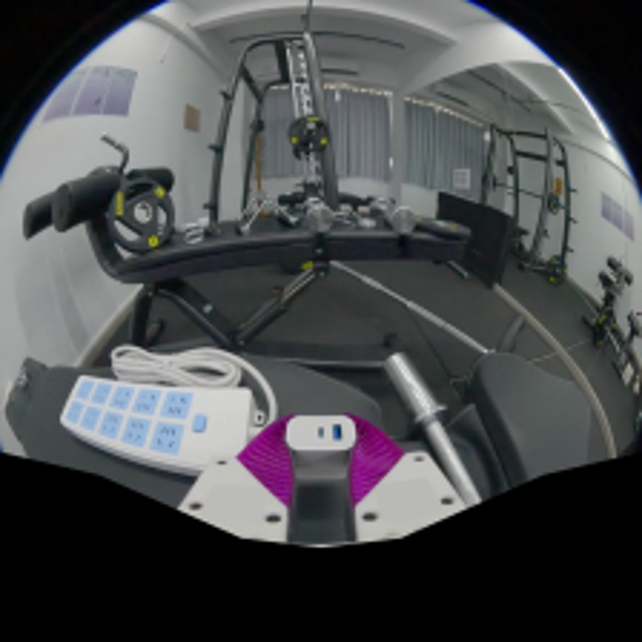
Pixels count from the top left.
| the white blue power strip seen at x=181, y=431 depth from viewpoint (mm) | 200 |
